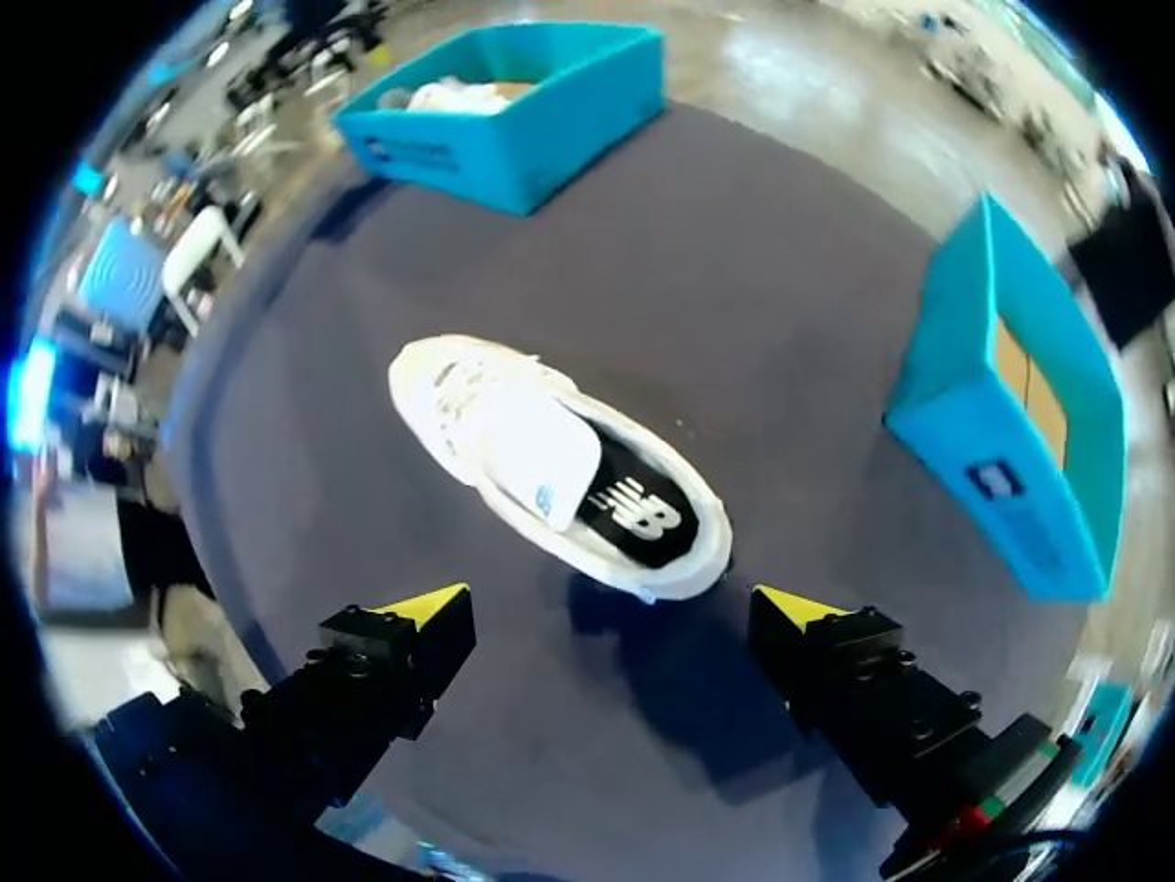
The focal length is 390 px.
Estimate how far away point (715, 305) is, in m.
0.321
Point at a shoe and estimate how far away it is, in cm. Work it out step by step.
Location: (577, 476)
Edges: (516, 532), (601, 403)
Apparent size = √((601 - 516)² + (532 - 403)²) = 154 px
Physical size ≈ 8.6 cm
Distance from the camera = focal length × physical size / apparent size = 390 × 8.6 / 154 = 21.8 cm
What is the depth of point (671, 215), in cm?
34.4
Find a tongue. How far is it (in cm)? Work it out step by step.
Location: (540, 451)
Edges: (507, 493), (568, 409)
Apparent size = √((568 - 507)² + (493 - 409)²) = 104 px
Physical size ≈ 5.8 cm
Distance from the camera = focal length × physical size / apparent size = 390 × 5.8 / 104 = 21.8 cm
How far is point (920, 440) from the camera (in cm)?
26.3
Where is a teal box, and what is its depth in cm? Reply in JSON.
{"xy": [417, 151], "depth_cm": 30.2}
